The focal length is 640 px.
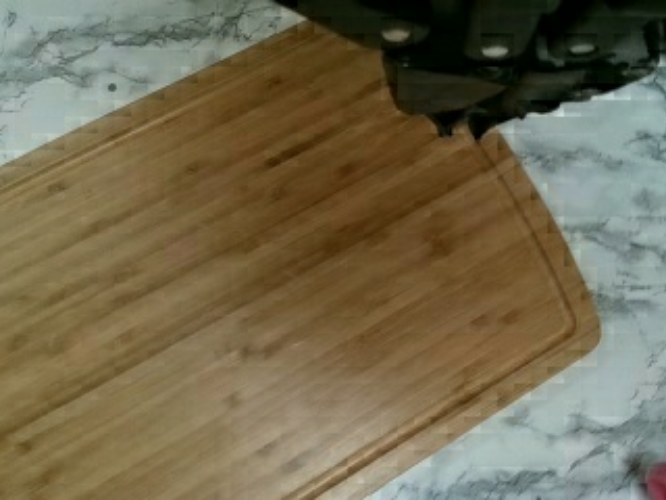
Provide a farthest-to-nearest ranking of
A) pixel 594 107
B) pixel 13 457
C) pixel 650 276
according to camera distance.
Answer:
pixel 594 107 > pixel 650 276 > pixel 13 457

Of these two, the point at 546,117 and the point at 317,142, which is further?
the point at 546,117

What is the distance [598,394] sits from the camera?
41.7 cm

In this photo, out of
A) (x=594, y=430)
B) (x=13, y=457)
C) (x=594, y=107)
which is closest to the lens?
(x=13, y=457)

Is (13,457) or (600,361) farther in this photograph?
(600,361)

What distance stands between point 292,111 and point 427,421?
0.731ft

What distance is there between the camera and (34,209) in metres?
0.42

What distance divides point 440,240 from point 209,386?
17.3 cm

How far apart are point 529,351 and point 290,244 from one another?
0.17 m

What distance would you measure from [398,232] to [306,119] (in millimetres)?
100

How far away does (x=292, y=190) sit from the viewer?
0.43 meters

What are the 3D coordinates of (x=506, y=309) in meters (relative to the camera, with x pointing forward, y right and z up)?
(0.410, 0.112, -0.038)

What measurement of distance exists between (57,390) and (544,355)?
11.80 inches

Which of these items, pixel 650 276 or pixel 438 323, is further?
pixel 650 276

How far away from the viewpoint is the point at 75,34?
1.541 ft

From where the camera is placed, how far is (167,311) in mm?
404

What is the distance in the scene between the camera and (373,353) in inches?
15.82

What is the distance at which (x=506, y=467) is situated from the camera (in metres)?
0.40

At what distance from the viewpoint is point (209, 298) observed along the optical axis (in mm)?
407

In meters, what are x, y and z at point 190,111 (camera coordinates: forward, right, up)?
(0.439, -0.097, 0.094)

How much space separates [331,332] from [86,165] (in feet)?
0.64

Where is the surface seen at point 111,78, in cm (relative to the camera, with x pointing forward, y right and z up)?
(46.1, -15.7, 12.2)

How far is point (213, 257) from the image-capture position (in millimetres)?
413
